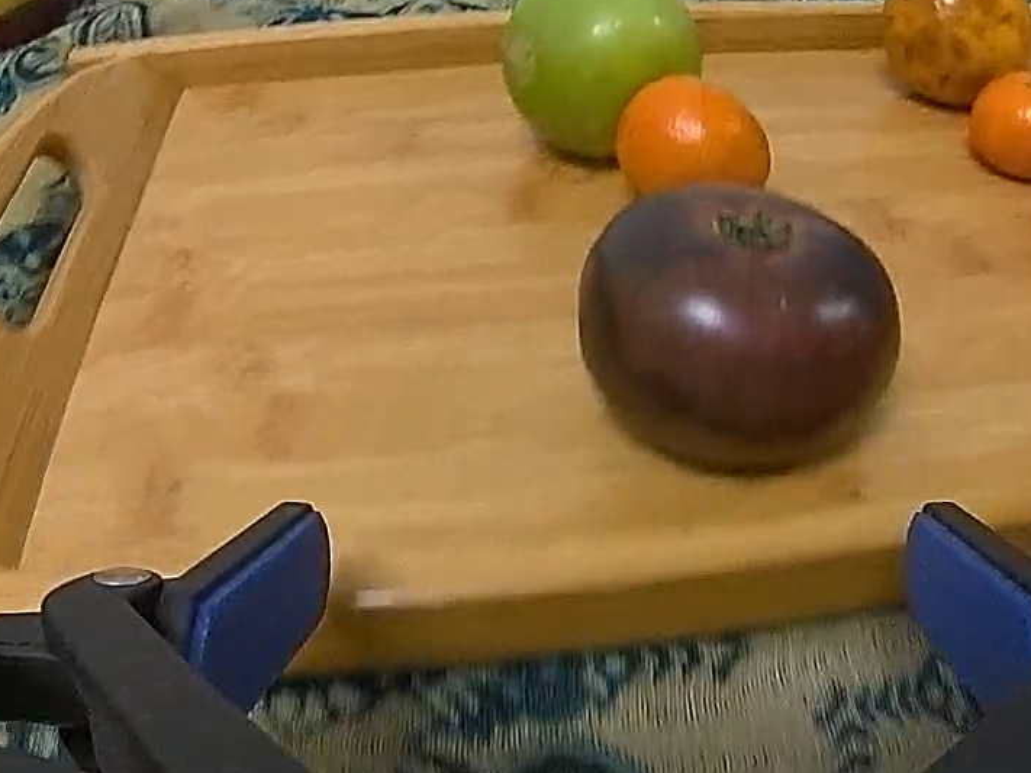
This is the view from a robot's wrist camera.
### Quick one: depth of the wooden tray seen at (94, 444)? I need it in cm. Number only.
22.2

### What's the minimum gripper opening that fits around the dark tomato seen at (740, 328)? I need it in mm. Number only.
65

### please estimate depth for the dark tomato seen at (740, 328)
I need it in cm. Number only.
20.1

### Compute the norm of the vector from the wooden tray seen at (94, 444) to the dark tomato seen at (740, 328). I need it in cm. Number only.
14.6

